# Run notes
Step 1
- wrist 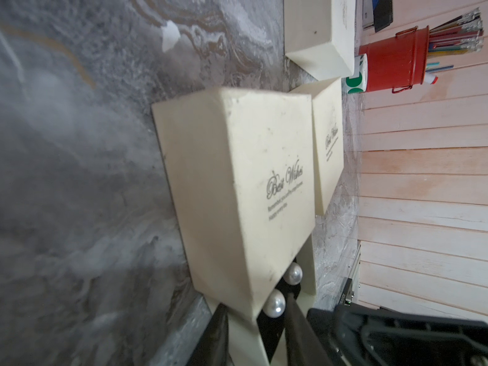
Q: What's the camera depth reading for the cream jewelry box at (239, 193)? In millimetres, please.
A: 68mm.
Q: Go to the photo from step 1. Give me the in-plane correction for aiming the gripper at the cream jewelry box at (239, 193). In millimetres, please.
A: Left 6mm; up 56mm.
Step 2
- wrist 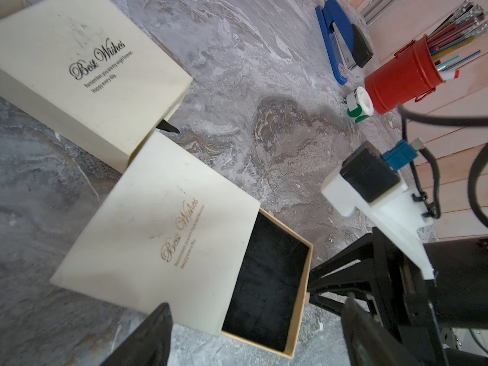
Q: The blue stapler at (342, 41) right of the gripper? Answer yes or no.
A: Yes.
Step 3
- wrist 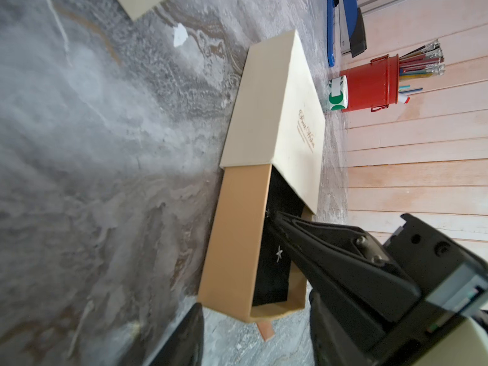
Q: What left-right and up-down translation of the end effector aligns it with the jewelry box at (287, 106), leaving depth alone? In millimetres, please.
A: Right 17mm; up 74mm.
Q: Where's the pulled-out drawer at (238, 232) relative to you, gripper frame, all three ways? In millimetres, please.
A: Left 9mm; up 24mm; forward 21mm.
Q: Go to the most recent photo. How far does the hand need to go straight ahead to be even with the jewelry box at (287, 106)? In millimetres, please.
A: 65mm.
